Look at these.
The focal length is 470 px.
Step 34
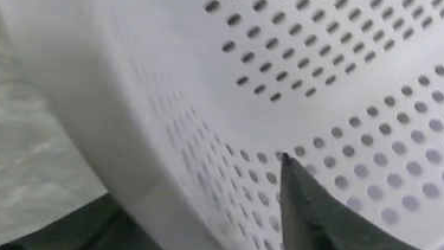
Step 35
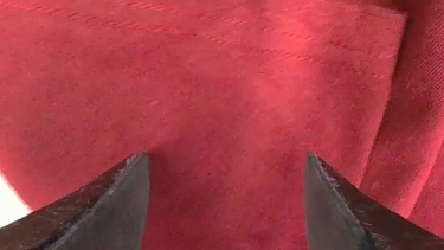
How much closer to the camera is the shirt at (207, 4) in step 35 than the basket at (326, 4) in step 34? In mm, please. 35 mm
